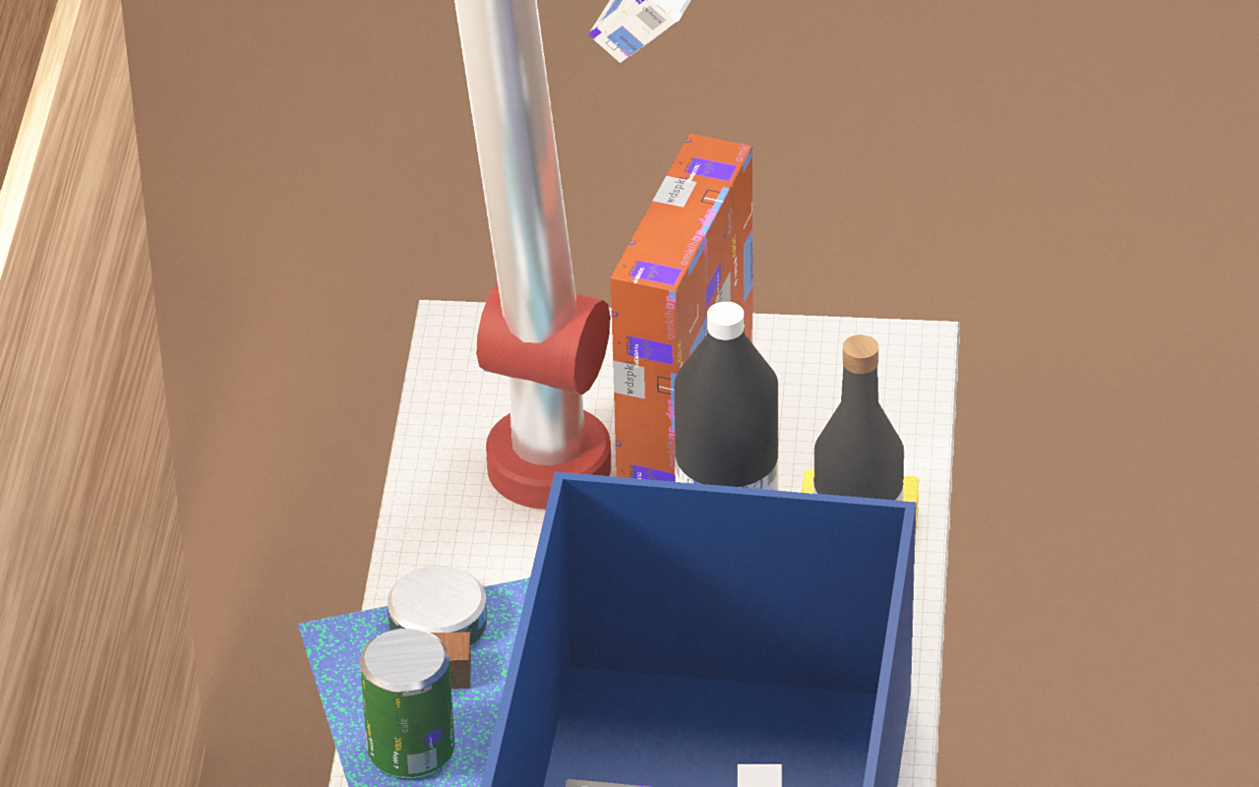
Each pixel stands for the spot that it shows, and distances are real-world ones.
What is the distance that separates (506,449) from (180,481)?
104.5 cm

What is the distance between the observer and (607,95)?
5693 millimetres

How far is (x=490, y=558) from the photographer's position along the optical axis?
163.83 inches

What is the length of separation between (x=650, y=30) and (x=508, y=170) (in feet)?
1.009

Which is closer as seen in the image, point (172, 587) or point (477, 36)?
point (477, 36)

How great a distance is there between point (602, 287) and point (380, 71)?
49.6 cm

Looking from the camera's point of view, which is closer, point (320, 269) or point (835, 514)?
point (835, 514)

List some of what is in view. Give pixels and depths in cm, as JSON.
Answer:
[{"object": "can", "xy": [439, 602], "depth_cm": 406.9}]

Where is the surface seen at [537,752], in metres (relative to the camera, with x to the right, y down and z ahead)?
(-0.076, 0.295, 3.891)

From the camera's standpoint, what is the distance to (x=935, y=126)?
221.89 inches

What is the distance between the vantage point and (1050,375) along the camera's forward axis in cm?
529.3

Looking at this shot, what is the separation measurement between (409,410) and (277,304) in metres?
1.126

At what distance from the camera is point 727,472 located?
156.74 inches

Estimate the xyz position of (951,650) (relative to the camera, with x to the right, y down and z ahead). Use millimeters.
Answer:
(338, 270, 4965)

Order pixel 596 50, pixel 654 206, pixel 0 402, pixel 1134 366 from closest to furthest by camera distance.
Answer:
pixel 0 402, pixel 654 206, pixel 1134 366, pixel 596 50

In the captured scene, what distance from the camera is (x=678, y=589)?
3.973 meters

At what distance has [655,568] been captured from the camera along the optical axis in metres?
3.961

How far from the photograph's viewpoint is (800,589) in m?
3.953
